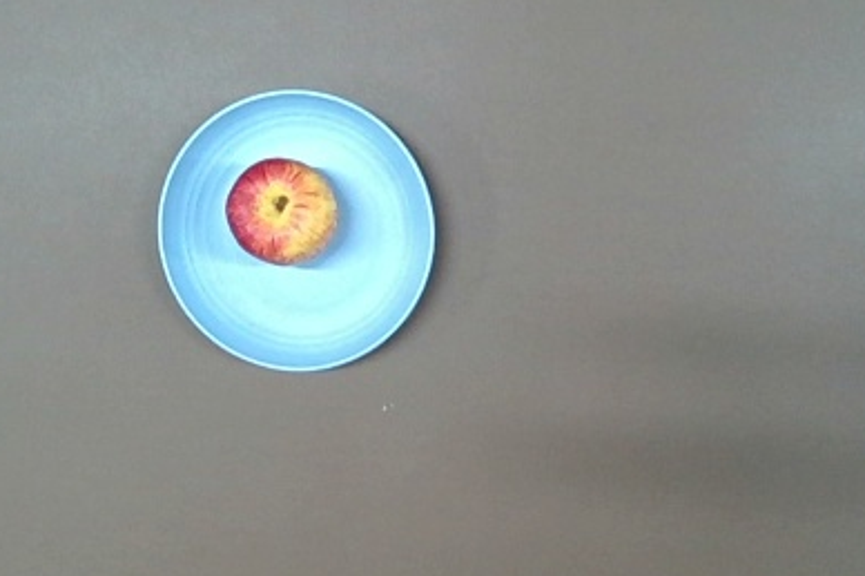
Judging by true size rather than image size, which is smaller: the plate located at (317, 315) or the apple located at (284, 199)? -> The apple.
in the photo, does the plate located at (317, 315) have to go down or up to get to the apple? -> Up.
Say right or left: which way should the apple move to be centred horizontally in this photo? -> Right.
